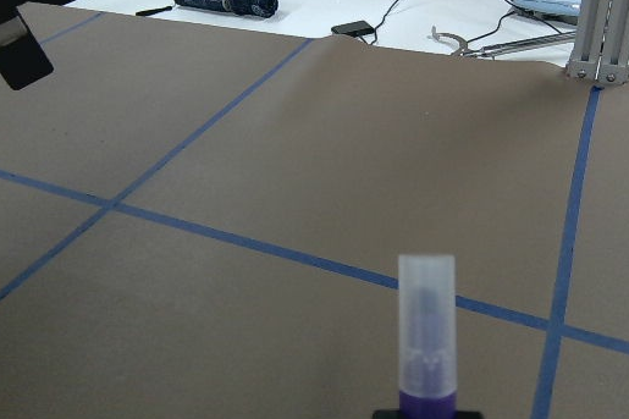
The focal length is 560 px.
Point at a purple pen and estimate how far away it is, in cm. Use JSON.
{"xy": [426, 403], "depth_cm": 14.9}
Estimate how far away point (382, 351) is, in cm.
38.0
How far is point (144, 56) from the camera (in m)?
0.803
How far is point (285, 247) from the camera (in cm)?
46.9
